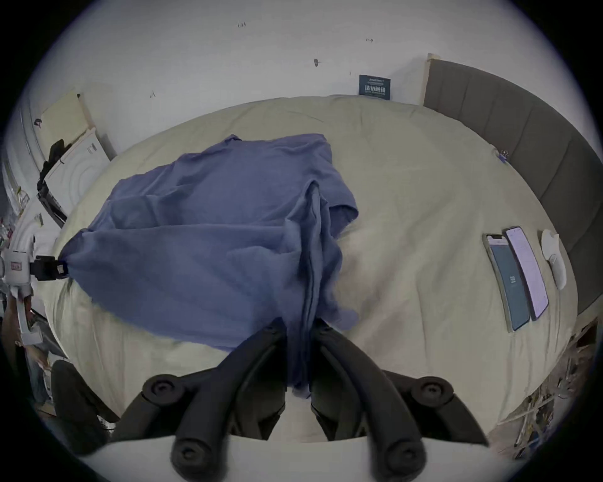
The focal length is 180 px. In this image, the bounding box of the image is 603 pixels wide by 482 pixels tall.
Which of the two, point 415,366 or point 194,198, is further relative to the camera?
point 194,198

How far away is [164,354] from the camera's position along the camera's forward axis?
120 mm

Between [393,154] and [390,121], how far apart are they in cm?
20.2

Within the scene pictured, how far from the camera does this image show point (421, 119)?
1.300 feet

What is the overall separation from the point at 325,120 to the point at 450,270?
16.33 inches

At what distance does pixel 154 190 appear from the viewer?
24.1 cm

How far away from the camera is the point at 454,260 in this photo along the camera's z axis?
0.504 feet

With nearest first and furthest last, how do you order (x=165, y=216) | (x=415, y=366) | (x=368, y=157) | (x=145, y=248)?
(x=415, y=366) → (x=145, y=248) → (x=165, y=216) → (x=368, y=157)

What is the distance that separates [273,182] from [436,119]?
653 millimetres

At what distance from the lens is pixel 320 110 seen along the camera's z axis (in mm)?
440

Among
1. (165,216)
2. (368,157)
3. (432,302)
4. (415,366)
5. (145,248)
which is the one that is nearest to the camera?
(415,366)

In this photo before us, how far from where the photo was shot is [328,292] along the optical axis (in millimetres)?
131

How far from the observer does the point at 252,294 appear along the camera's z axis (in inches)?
5.65

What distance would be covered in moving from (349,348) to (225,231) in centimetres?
14.7

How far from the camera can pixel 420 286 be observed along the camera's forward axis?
14.5 cm

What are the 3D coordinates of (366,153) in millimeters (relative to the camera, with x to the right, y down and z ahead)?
(112, -151, 270)

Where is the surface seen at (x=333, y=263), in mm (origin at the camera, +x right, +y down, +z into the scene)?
(26, 18, 141)

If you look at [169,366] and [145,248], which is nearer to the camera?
[169,366]

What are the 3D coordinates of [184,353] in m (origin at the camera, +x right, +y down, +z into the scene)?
(-0.111, 0.106, 0.123)

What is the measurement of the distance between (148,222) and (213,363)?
206 mm

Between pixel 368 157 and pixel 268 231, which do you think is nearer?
pixel 268 231

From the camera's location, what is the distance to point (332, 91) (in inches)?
27.81

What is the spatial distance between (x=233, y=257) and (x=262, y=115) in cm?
51.6
